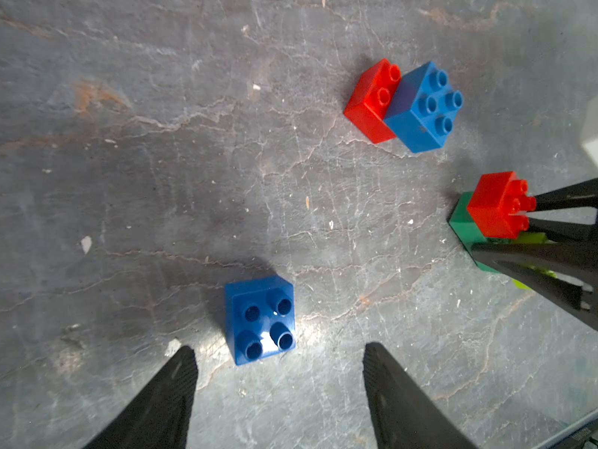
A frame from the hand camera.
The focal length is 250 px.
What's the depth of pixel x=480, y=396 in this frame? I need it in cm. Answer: 24.9 cm.
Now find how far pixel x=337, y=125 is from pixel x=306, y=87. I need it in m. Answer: 0.029 m.
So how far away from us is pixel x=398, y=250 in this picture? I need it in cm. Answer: 19.0 cm.
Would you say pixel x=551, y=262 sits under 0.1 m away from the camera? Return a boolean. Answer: False
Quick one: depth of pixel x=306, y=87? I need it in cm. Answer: 14.7 cm.
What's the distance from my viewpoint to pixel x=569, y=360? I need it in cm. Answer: 33.9 cm.
